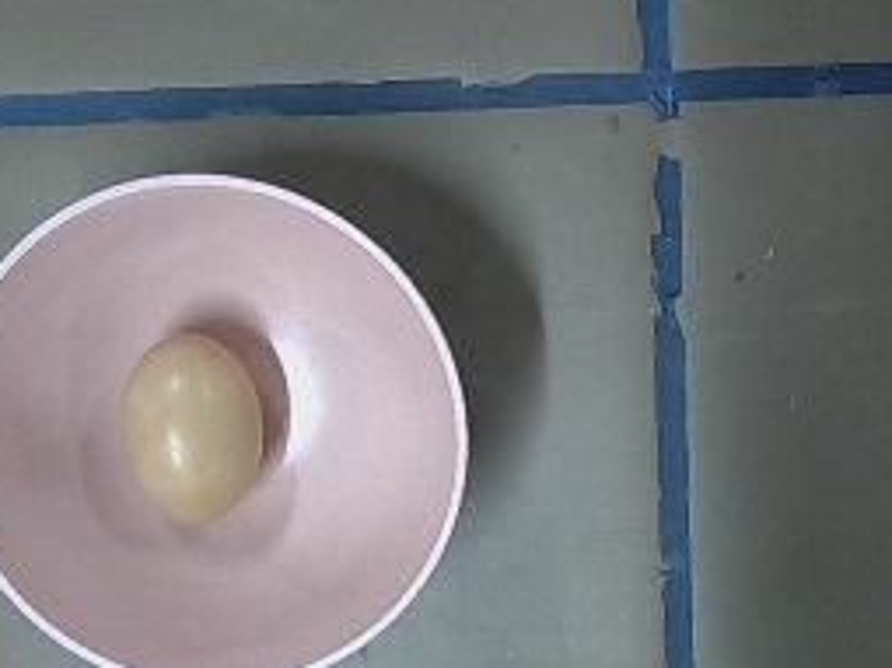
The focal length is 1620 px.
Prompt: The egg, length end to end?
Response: 57mm

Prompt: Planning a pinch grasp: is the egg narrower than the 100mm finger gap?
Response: yep

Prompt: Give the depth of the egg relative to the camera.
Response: 487mm

